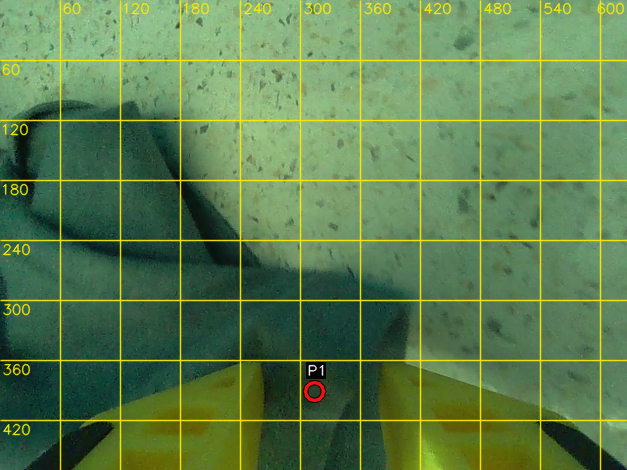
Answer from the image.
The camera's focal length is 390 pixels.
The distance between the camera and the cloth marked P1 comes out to 0.092 meters.
